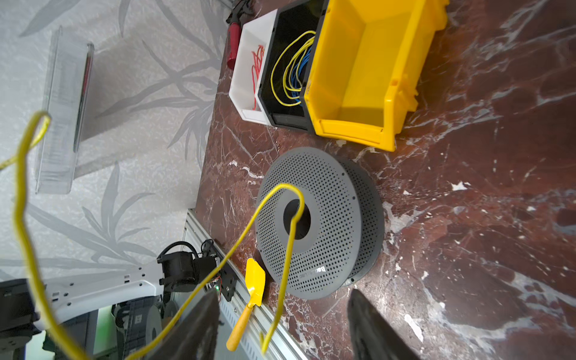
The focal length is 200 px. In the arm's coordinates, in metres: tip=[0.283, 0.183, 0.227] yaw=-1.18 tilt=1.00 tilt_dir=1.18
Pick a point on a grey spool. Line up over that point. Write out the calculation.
Grey spool: pixel (369, 196)
Going straight down, the gripper lands at: (415, 248)
Error right in the image ≈ -0.050 m
Error up in the image ≈ 0.060 m
Image right, in the arm's axes = (cos(yaw), sin(yaw)) = (cos(-1.18), sin(-1.18)) = (0.381, -0.925)
Image up, in the arm's axes = (-sin(yaw), cos(yaw)) = (0.925, 0.381)
Move = error right × image right + error up × image up = -0.050 × (0.381, -0.925) + 0.060 × (0.925, 0.381) = (0.036, 0.069) m
New position = tip + move = (0.283, 0.183) + (0.036, 0.069) = (0.319, 0.252) m
Distance to move = √(0.036² + 0.069²) = 0.078 m
Lined up before moving (within 0.02 m)? 0.078 ≥ 0.02, so no
